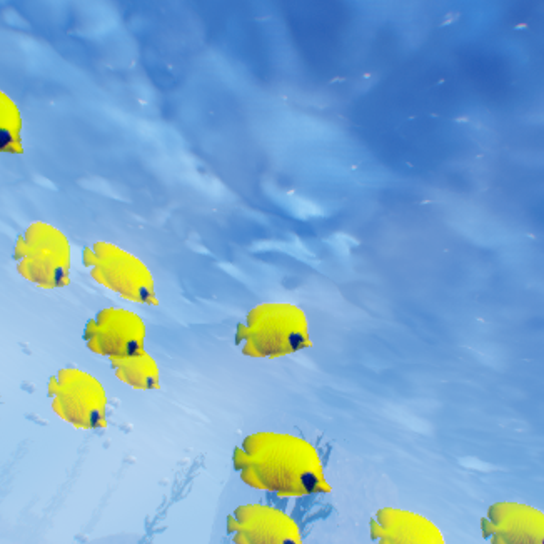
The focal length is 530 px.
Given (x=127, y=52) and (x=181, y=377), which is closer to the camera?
(x=127, y=52)

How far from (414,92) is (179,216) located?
8959 millimetres

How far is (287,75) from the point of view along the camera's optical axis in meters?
11.2

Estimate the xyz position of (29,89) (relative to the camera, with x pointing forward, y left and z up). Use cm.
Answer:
(1569, 656, 474)

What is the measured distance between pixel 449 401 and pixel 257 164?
35.4 ft

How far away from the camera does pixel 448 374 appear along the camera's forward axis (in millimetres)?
16935

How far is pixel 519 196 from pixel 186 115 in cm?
766

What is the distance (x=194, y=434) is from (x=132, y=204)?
100 ft

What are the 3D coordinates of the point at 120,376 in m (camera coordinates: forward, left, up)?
(4.69, 1.35, -0.95)

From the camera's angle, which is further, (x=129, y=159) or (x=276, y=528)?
(x=129, y=159)

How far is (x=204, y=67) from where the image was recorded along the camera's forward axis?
1206 centimetres

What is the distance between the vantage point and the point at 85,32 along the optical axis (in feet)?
42.6

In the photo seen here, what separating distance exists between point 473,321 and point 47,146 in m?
13.8

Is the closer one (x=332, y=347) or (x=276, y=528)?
(x=276, y=528)

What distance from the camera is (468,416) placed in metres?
18.5

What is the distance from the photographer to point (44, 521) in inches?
1417

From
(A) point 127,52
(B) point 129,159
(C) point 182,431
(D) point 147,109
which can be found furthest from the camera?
(C) point 182,431

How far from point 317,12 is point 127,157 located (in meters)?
7.86

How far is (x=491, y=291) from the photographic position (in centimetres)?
1301

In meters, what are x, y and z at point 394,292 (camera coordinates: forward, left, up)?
(14.92, -3.41, -0.68)

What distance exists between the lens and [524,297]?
41.4 feet

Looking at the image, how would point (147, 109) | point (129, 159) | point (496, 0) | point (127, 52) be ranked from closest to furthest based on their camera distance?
point (496, 0)
point (127, 52)
point (147, 109)
point (129, 159)

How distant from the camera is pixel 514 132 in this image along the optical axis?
9.75 m
